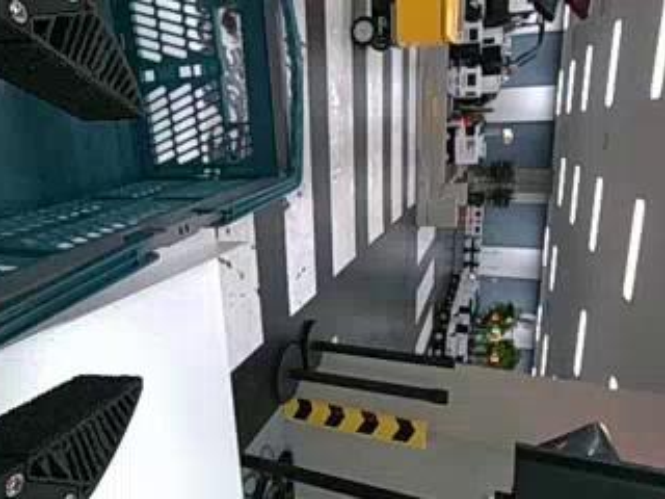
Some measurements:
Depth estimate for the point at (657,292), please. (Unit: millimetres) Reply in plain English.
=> The point at (657,292) sits 4732 mm from the camera.
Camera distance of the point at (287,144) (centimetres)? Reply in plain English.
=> The range from the camera to the point at (287,144) is 36.1 cm.
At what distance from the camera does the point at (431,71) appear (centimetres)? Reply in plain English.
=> From the viewpoint of this photo, the point at (431,71) is 643.6 cm away.
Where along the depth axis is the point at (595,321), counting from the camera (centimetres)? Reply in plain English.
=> The point at (595,321) is at a depth of 711.6 cm.
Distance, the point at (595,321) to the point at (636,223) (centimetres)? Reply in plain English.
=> In the real scene, the point at (595,321) and the point at (636,223) are separated by 225.8 cm, point to point.
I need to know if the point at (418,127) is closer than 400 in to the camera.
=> yes
